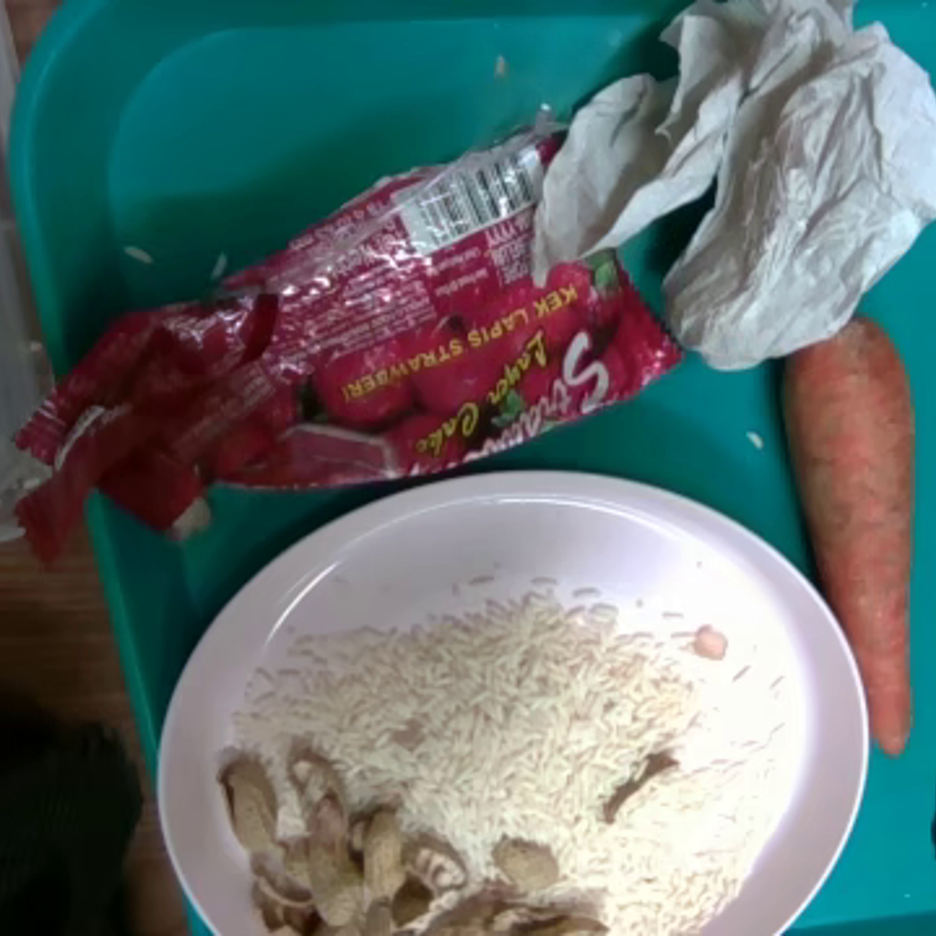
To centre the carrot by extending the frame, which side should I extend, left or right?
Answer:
right
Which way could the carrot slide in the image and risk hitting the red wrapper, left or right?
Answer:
left
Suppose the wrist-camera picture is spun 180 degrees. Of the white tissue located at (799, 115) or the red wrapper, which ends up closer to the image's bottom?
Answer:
the white tissue
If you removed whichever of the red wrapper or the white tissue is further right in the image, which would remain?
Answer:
the red wrapper
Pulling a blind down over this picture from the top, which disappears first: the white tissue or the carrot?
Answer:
the white tissue
